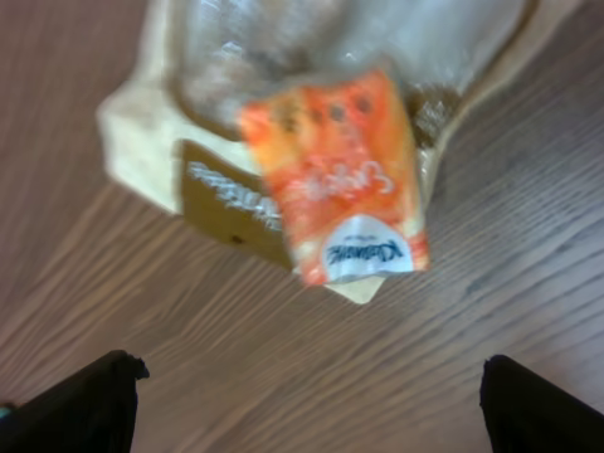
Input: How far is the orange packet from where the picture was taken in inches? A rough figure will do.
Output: In camera coordinates, the orange packet has a depth of 5 inches.
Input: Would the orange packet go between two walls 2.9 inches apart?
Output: Yes
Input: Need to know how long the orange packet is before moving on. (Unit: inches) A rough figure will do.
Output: The longest side of the orange packet is approximately 3 inches.
